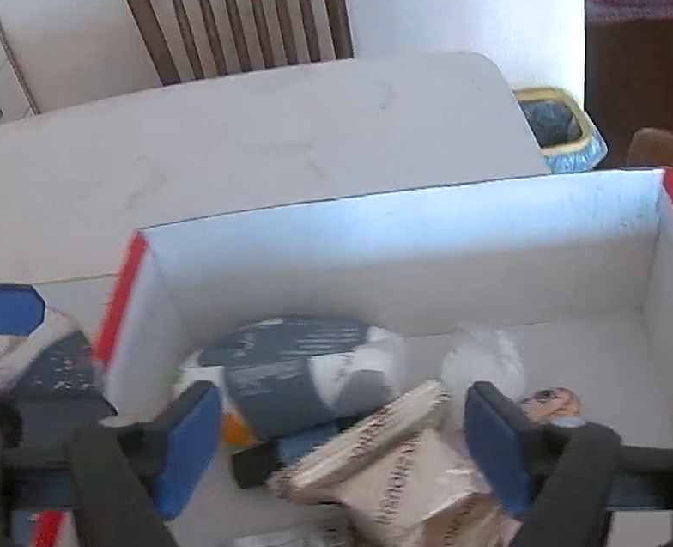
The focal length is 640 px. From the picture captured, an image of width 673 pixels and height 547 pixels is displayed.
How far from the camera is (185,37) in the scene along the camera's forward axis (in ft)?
4.165

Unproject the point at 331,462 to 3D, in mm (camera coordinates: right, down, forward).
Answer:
(-2, 89, 293)

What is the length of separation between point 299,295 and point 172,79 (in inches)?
43.49

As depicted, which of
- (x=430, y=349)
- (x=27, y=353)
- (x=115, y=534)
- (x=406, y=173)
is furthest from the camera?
(x=406, y=173)

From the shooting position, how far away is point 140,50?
1.336m

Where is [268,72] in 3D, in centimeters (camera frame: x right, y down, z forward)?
(-7.4, -21.7, 66.7)

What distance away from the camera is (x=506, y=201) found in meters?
0.308

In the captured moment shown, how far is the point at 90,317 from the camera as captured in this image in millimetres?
456

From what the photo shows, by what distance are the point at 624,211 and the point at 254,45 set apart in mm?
1120

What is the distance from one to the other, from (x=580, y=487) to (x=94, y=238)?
0.511 m

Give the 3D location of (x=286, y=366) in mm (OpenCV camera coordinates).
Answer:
(-24, 44, 298)

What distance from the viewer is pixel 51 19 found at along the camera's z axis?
1.272 meters

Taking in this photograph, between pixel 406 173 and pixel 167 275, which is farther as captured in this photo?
pixel 406 173

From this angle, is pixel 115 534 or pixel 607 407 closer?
pixel 115 534

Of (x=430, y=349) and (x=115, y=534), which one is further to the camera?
(x=430, y=349)

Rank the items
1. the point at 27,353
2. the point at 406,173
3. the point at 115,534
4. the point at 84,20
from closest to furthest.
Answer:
the point at 115,534
the point at 27,353
the point at 406,173
the point at 84,20

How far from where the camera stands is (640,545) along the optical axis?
0.257 m

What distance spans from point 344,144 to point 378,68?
136 millimetres

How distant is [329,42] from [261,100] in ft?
2.191

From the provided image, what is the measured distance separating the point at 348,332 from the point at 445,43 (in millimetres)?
1128

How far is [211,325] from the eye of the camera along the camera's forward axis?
0.380 meters

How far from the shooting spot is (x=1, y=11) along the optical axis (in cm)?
125.0

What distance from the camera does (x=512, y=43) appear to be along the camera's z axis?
1297 mm
